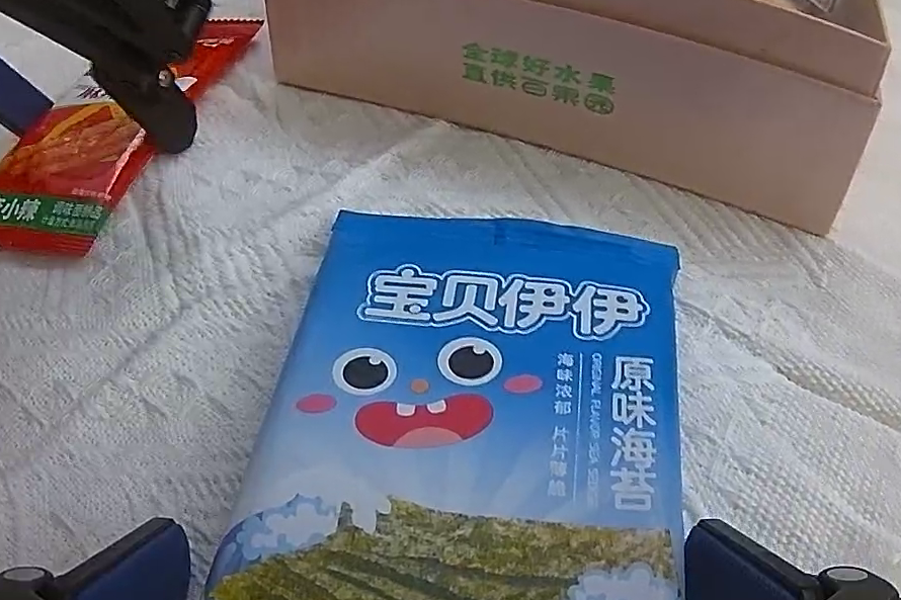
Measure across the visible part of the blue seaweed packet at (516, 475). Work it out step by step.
True size ≈ 8.3 cm
Endpoints: (244, 479), (682, 473)
Size in the image = √((682 - 244)² + (479 - 473)²) = 438 px
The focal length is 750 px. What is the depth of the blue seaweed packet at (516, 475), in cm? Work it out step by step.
Distance from the camera = focal length × true size / size in the image = 750 × 8.3 / 438 = 14.2 cm
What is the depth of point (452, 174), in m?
0.214
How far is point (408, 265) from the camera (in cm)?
17.5
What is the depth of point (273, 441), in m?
0.143
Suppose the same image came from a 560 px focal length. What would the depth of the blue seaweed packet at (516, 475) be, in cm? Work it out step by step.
Distance from the camera = focal length × true size / size in the image = 560 × 8.3 / 438 = 10.6 cm
